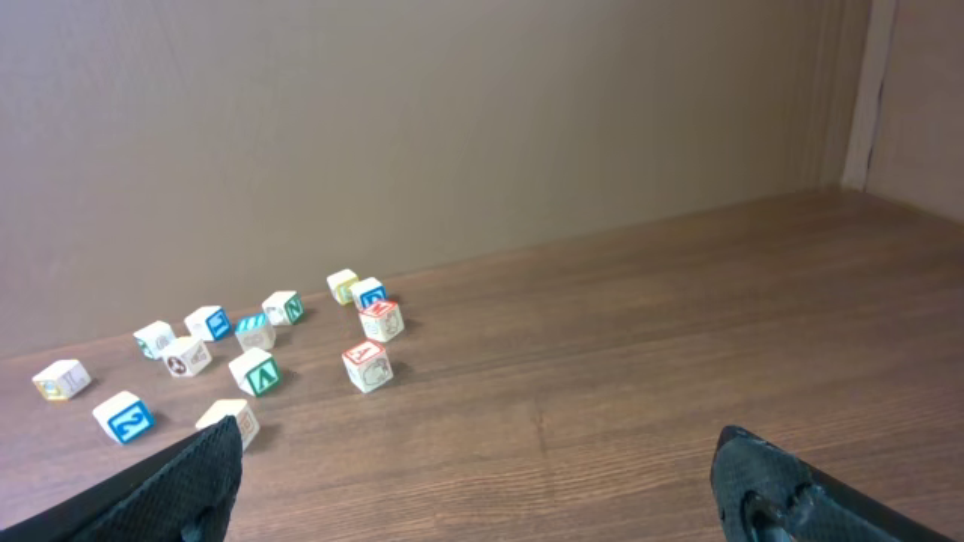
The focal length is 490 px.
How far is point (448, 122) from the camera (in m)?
0.57
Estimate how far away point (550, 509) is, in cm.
29.3
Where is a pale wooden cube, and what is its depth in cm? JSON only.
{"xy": [186, 354], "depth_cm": 49.9}
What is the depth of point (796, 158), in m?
0.63
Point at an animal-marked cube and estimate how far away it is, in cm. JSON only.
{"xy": [62, 378], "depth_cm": 50.5}
